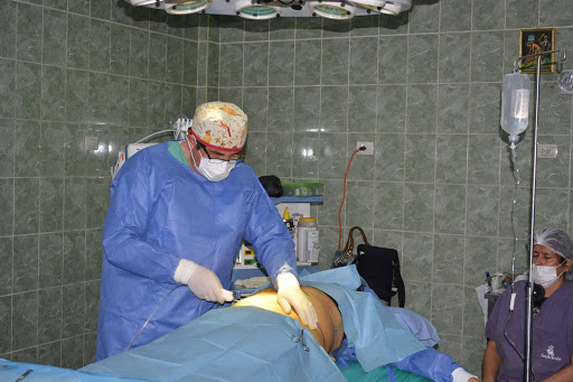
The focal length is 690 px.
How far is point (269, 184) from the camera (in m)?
4.152
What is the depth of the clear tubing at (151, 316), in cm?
238.7
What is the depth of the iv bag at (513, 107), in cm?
251.6
